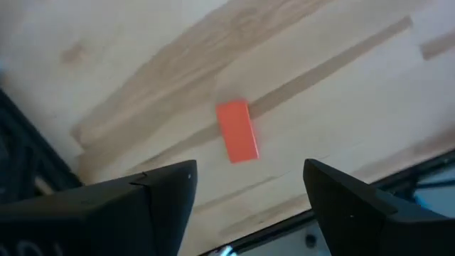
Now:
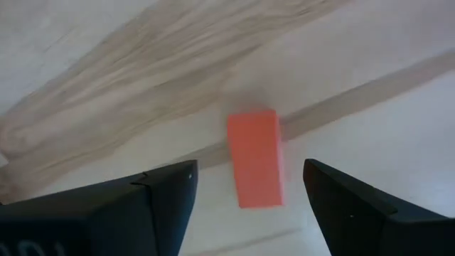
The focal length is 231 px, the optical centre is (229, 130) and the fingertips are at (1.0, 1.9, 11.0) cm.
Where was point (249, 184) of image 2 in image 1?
[234, 146]
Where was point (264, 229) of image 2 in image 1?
[250, 178]
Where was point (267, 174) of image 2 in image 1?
[244, 139]
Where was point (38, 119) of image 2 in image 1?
[101, 121]
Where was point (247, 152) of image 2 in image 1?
[230, 127]
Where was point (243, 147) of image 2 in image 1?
[227, 124]
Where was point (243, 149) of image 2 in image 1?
[227, 125]
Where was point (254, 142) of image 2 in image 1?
[234, 120]
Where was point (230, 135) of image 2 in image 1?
[219, 119]
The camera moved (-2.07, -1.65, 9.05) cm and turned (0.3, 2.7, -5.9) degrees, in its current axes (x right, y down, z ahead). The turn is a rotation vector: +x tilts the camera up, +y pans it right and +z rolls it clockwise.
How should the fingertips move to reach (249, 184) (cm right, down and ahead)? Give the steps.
Same point in image 1: (234, 146)
Lens distortion: small
Corrected for the turn = (234, 146) rotated by (-0.3, -2.7, 5.9) degrees = (221, 147)
Disparity in y = 147 - 184 = -37 px
Pixels from centre = 147 - 130 = 17 px
Depth = (focal length × move down - pixels from centre × move ahead) / disparity = (231 × (-1.65) - 17 × 9.05) / (-37) = (-381.15 - 153.85) / (-37) = -535 / (-37) = 14.5 cm
Right of the camera = (x - centre x) × depth / focal length = (249 - 229) × 14.5 / 231 = 1.3 cm
Down from the camera = (y - centre y) × depth / focal length = (184 - 130) × 14.5 / 231 = 3.4 cm
From the fingertips = (right, down, depth) - fingertips = (1.3, 3.4, 14.5) - (1.0, 1.9, 11.0) = (0.3, 1.5, 3.5) cm
Between the fingers? no
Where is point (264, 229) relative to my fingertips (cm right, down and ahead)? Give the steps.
Same point in image 1: (250, 178)
Lens distortion: small
Corrected for the turn = (250, 178) rotated by (-0.3, -2.7, 5.9) degrees = (234, 180)
Disparity in y = 180 - 229 = -49 px
Pixels from centre = 180 - 130 = 50 px
Depth = (focal length × move down - pixels from centre × move ahead) / disparity = (231 × (-1.65) - 50 × 9.05) / (-49) = (-381.15 - 452.5) / (-49) = -833.65 / (-49) = 17.0 cm
Right of the camera = (x - centre x) × depth / focal length = (264 - 229) × 17.0 / 231 = 2.6 cm
Down from the camera = (y - centre y) × depth / focal length = (229 - 130) × 17.0 / 231 = 7.3 cm
From the fingertips = (right, down, depth) - fingertips = (2.6, 7.3, 17.0) - (1.0, 1.9, 11.0) = (1.6, 5.4, 6.0) cm
Between the fingers? no
